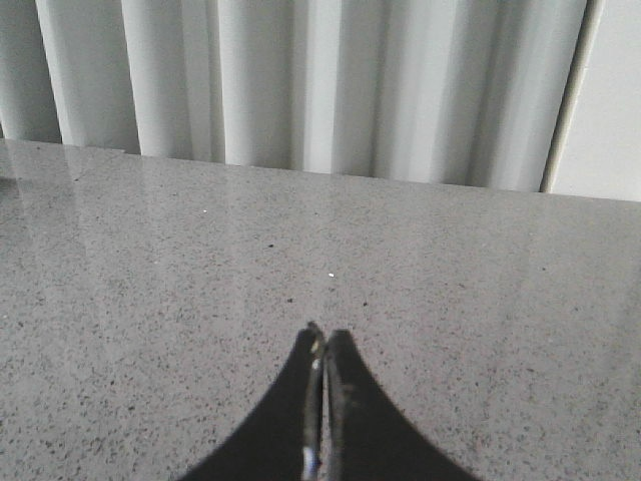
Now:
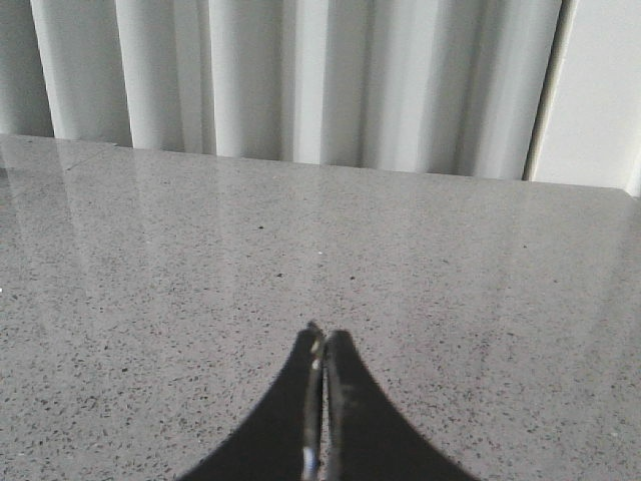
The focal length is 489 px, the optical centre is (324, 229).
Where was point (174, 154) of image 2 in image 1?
[183, 163]
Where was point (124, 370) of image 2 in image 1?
[131, 408]
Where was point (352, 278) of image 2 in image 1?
[364, 304]
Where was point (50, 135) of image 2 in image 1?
[58, 141]
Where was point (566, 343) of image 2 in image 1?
[588, 380]
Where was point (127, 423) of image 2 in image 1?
[133, 469]
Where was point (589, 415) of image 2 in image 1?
[613, 465]
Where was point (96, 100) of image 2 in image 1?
[105, 106]
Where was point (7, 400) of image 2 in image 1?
[11, 442]
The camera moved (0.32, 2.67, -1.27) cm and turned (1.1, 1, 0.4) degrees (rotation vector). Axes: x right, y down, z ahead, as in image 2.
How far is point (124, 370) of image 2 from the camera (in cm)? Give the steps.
Match in image 1: (131, 408)
Lens distortion: small
Corrected for the turn = (131, 408) rotated by (-1.1, -1, -0.4) degrees = (121, 421)
Shift in y = 421 - 370 = 51 px
Pixels from centre = 421 - 229 = 192 px
Depth = (focal length × move down - pixels from centre × move ahead) / shift = (489 × 2.67 - 192 × (-1.27)) / 51 = (1305.63 - (-243.84)) / 51 = 1549.47 / 51 = 30.4 cm
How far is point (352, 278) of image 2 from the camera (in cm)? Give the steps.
Match in image 1: (364, 304)
Lens distortion: small
Corrected for the turn = (364, 304) rotated by (-1.1, -1, -0.4) degrees = (356, 313)
Shift in y = 313 - 278 = 35 px
Pixels from centre = 313 - 229 = 84 px
Depth = (focal length × move down - pixels from centre × move ahead) / shift = (489 × 2.67 - 84 × (-1.27)) / 35 = (1305.63 - (-106.68)) / 35 = 1412.31 / 35 = 40.4 cm
